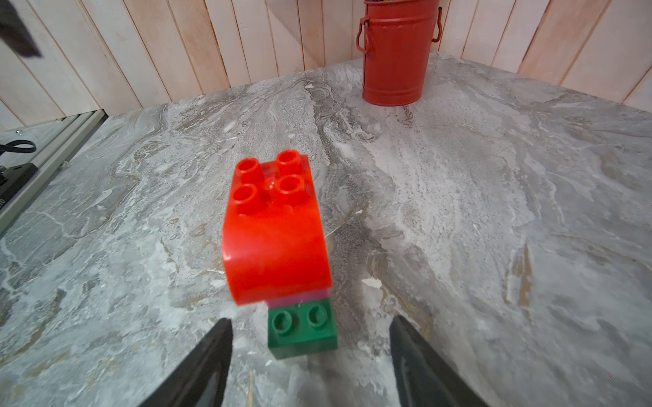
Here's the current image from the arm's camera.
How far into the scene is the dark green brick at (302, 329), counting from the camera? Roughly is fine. 0.11 metres
